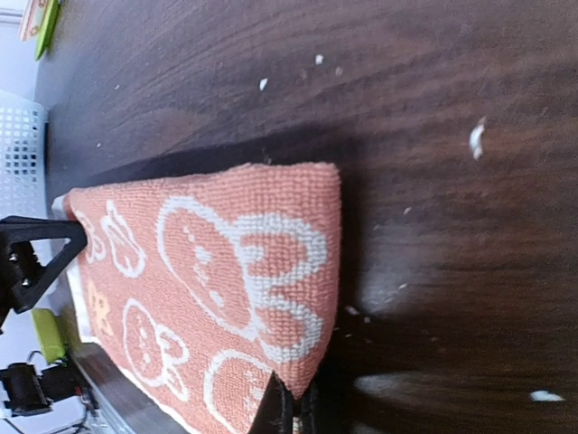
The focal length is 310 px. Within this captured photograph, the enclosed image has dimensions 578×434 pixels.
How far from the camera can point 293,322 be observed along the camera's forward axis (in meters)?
0.074

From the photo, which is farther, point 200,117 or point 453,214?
point 200,117

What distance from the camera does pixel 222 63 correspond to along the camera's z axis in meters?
0.104

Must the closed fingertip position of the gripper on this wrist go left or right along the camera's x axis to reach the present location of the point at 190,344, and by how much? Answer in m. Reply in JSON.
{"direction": "left", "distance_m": 0.045}

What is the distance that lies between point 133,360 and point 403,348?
6.37 inches

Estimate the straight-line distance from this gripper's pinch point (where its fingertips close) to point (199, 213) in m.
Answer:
0.063

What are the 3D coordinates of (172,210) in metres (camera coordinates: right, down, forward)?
(-0.043, -0.002, 0.103)

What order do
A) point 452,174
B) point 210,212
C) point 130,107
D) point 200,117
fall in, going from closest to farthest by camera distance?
1. point 452,174
2. point 210,212
3. point 200,117
4. point 130,107

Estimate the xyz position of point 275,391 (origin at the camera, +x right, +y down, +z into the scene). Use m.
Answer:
(-0.005, 0.048, 0.075)

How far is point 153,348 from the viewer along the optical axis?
0.137 m

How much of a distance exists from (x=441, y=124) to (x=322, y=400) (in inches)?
2.95

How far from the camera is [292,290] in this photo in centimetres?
7.3

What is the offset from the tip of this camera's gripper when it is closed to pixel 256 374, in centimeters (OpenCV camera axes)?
(-1.4, 0.0, 0.2)

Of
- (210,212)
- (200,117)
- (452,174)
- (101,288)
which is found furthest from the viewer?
(101,288)

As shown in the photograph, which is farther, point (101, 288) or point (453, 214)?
point (101, 288)

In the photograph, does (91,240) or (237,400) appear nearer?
(237,400)

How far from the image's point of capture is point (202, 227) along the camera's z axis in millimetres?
95

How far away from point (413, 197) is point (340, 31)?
0.051 m

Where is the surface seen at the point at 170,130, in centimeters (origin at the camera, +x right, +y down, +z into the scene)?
(-5.6, -3.8, 12.7)

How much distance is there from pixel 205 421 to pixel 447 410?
4.14 inches

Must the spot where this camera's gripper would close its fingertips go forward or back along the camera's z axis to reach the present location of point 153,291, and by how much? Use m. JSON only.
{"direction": "forward", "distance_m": 0.037}

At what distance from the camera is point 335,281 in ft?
0.246

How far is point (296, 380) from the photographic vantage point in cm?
7.5

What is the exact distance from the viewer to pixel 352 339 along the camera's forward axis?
0.275 ft

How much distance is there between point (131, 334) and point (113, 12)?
0.763 feet

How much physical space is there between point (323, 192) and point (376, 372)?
55 millimetres

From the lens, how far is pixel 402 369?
7.5 cm
